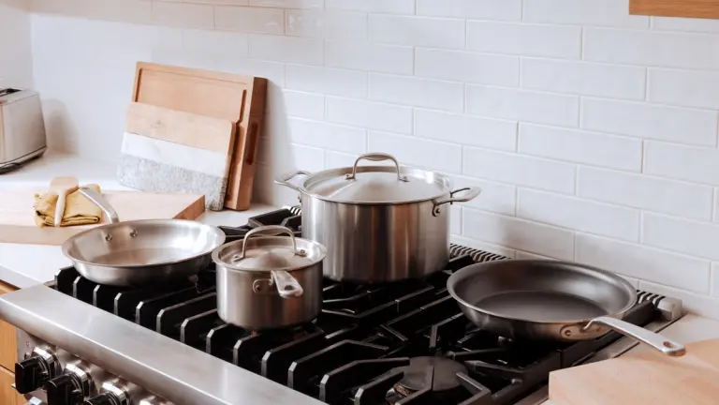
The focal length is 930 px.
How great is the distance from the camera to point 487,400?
131cm

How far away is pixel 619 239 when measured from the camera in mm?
1766

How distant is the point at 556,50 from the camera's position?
1780 mm

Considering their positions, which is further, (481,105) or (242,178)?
(242,178)

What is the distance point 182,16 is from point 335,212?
1071 mm

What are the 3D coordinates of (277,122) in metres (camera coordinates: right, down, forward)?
(-0.21, -0.20, 2.37)

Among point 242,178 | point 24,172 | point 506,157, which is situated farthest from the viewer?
point 24,172

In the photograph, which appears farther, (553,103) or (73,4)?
(73,4)

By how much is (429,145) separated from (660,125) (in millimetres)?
541

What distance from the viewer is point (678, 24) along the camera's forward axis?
5.26 feet

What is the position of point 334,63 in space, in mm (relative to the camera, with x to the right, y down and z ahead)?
(-58, -328, 2195)

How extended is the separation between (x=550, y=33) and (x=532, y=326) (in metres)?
0.63

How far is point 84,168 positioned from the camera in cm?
284

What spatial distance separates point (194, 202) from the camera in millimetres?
2299

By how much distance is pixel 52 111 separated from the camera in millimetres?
3066

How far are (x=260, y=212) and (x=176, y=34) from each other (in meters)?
0.58

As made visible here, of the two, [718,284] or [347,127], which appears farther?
[347,127]

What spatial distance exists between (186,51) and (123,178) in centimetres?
39

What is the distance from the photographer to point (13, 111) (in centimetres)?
281

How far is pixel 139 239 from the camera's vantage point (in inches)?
75.8

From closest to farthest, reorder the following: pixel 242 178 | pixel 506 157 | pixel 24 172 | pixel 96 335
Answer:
pixel 96 335 → pixel 506 157 → pixel 242 178 → pixel 24 172

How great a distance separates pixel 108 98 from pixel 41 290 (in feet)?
3.90

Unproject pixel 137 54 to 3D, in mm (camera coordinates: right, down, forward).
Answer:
(-645, -428, 2701)
